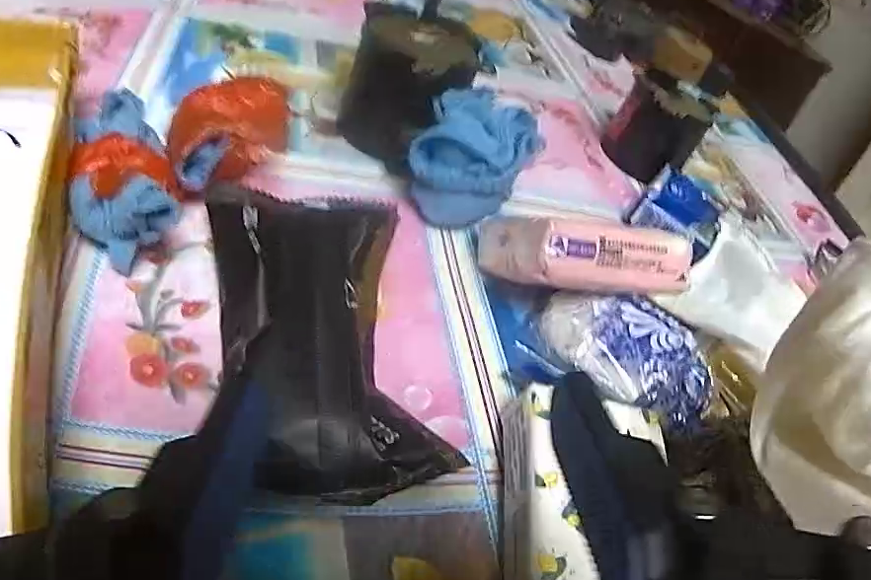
Question: how wide would u say the blue cloth @ (467,162) is
Reply in plain English.
Answer: 45 mm or so.

Question: How far away from the viewer does the white cloth @ (742,300) sit? Reply in plain English.
Answer: The depth is 259 mm.

Question: What's the end-to-end length of the blue cloth @ (467,162)? Reply in plain English.
Answer: close to 63 mm

Question: Give an estimate of the distance between the white cloth @ (742,300) and the blue cloth @ (467,162). Reply in plain English.
Answer: Looks like 149 mm.

